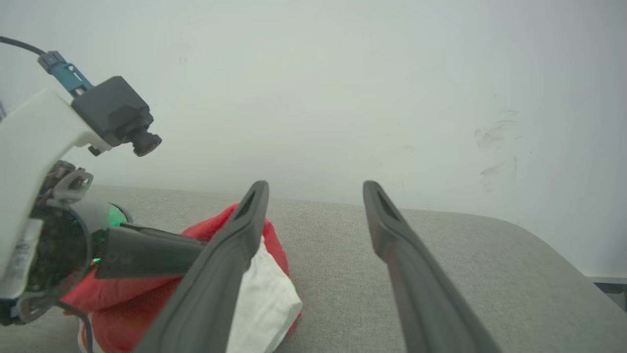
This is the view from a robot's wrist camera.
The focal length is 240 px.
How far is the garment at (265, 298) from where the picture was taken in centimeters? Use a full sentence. The garment at (265, 298) has a depth from the camera of 15.6 centimetres.
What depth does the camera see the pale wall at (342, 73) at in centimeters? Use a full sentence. The z-distance from the camera to the pale wall at (342, 73) is 52.7 centimetres.
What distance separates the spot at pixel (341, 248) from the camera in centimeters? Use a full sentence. The spot at pixel (341, 248) sits 31.7 centimetres from the camera.
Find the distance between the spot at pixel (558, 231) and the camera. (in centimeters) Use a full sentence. From the viewpoint of this photo, the spot at pixel (558, 231) is 60.5 centimetres away.
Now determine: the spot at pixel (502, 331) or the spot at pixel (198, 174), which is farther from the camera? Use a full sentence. Depth comparison of the spot at pixel (502, 331) and the spot at pixel (198, 174): the farther is the spot at pixel (198, 174).
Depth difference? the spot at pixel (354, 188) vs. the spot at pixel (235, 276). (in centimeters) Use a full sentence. The distance from the camera to the spot at pixel (354, 188) exceeds that to the spot at pixel (235, 276) by 55.1 centimetres.
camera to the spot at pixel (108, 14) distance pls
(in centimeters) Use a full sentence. By my estimate, the spot at pixel (108, 14) is 53.6 centimetres from the camera.
